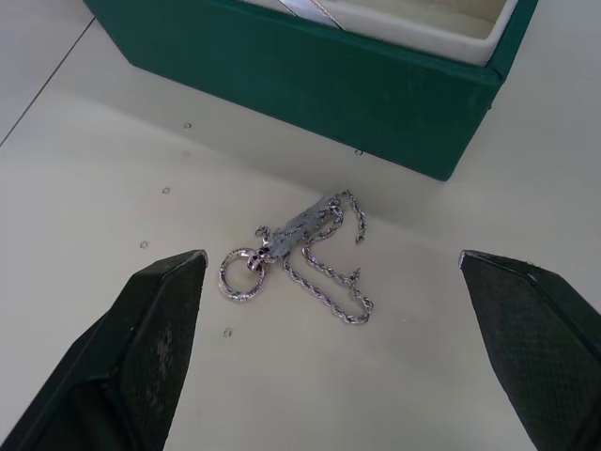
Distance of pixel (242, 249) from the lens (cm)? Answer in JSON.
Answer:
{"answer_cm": 15.1}
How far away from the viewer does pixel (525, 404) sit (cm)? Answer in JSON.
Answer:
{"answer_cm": 7.4}
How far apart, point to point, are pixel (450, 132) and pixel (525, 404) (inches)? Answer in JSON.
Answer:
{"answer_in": 3.2}
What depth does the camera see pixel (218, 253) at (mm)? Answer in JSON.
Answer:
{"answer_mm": 153}
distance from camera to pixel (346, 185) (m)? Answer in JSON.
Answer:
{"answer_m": 0.156}
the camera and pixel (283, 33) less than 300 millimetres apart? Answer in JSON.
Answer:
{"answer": true}
